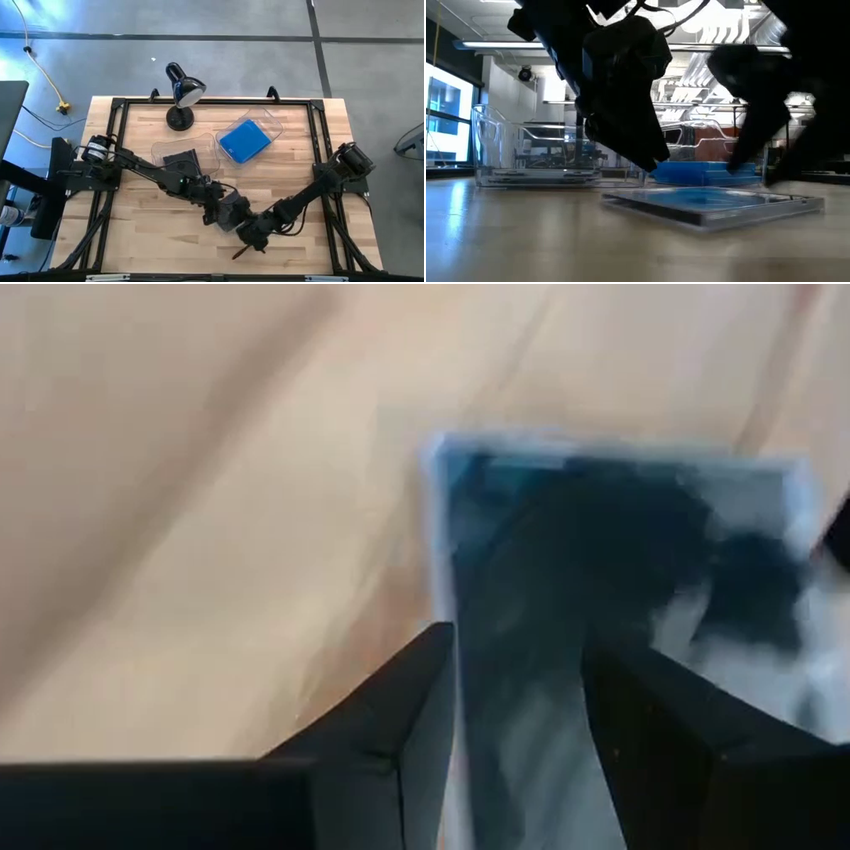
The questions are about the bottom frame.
Compared with the jaws, the case at pixel (x=627, y=563) is off to the right.
The approach-axis offset between the TCP and the case at pixel (x=627, y=563) is 45 mm.
